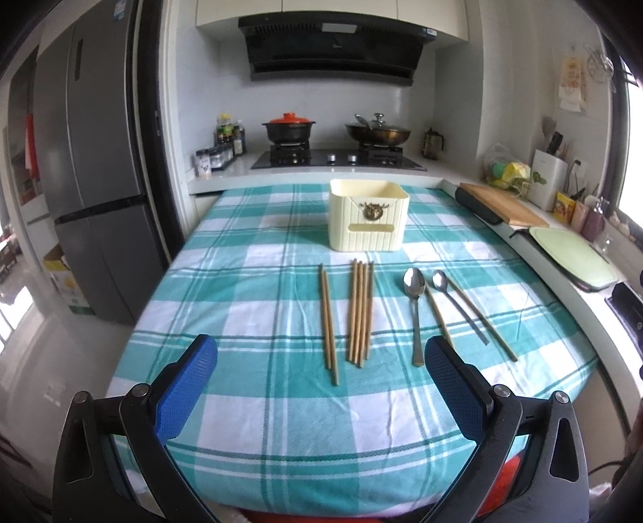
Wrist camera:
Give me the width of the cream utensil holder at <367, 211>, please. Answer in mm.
162 mm
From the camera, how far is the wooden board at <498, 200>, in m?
0.66 m
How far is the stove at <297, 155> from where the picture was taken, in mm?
1033 mm
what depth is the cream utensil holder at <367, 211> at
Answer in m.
0.48 m
